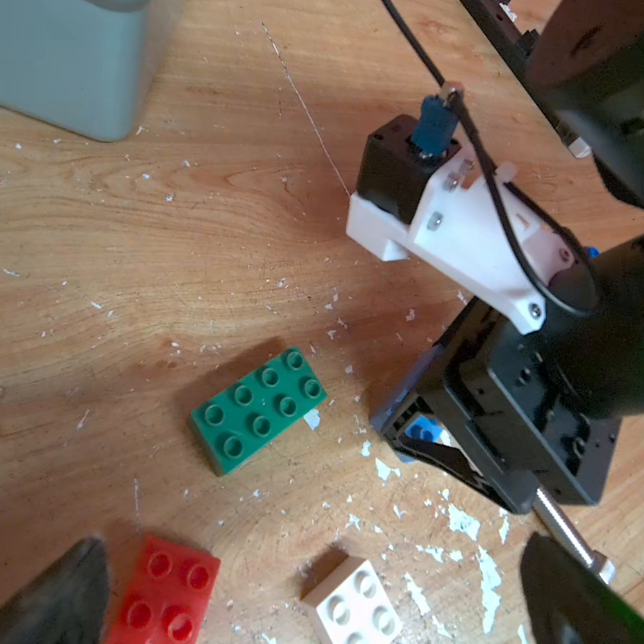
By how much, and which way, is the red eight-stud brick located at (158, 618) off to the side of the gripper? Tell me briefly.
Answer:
2.3 inches to the left, roughly.
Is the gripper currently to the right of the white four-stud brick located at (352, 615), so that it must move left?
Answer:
Nope.
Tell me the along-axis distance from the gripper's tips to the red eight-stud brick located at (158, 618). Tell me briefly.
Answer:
Still 1.3 inches.
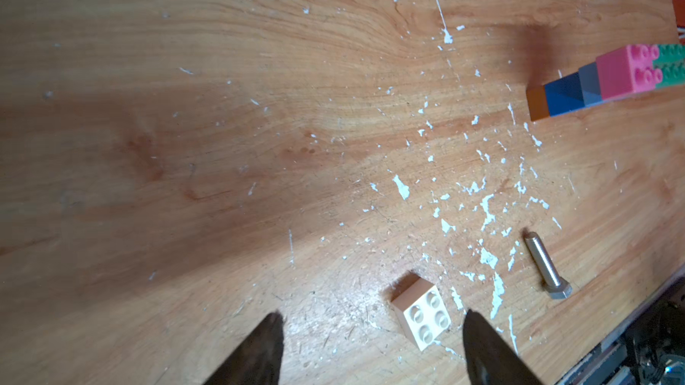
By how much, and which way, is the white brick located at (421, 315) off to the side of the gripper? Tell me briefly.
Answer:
1.5 inches to the right, roughly.
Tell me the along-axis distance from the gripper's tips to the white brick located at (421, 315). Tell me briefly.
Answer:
Still 2.4 inches.
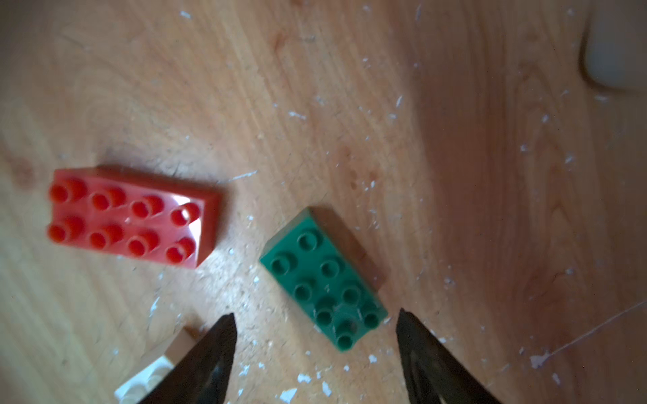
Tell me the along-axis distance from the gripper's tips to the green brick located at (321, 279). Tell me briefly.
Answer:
Still 0.7 inches.
